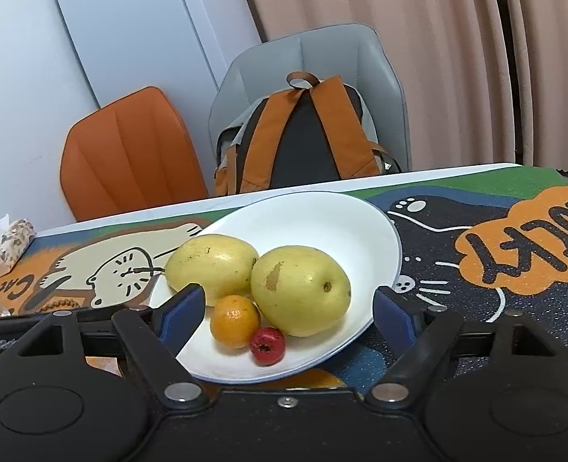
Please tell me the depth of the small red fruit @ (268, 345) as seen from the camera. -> Approximately 9 inches
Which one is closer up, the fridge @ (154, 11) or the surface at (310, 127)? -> The surface at (310, 127)
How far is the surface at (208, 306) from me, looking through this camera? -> Approximately 11 inches
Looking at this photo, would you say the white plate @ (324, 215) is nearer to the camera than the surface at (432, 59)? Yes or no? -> Yes
